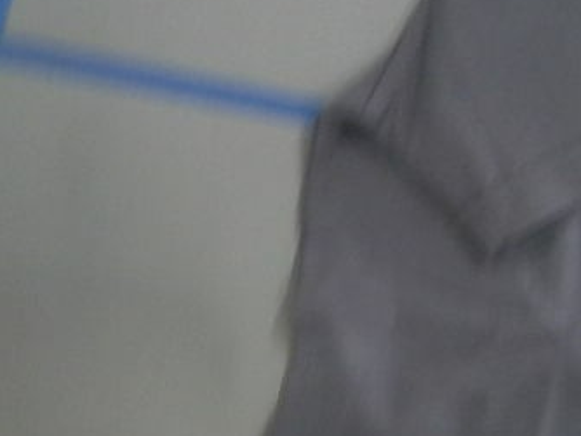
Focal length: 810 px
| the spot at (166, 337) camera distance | 28.2 centimetres. |
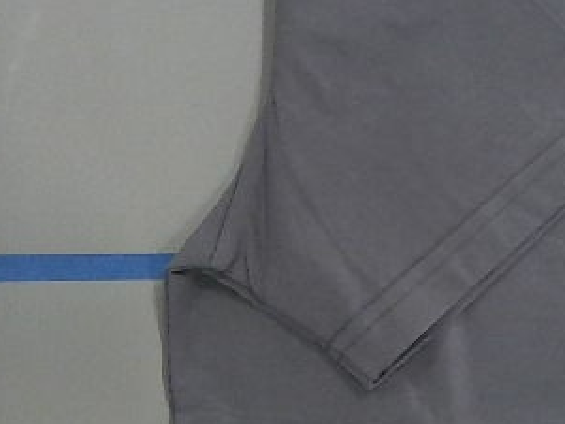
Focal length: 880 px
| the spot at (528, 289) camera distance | 34.2 centimetres. |
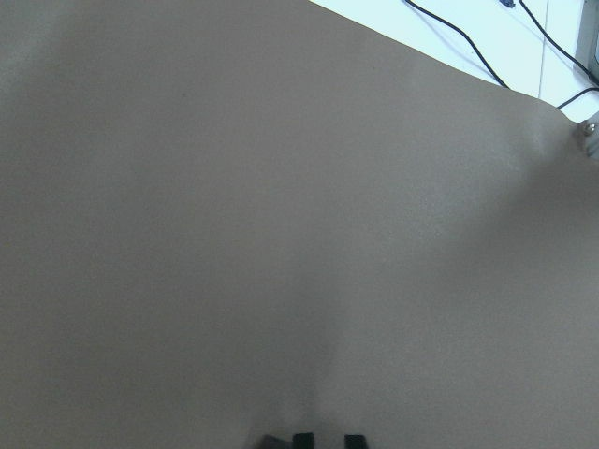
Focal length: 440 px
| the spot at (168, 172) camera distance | 22.0 centimetres. |
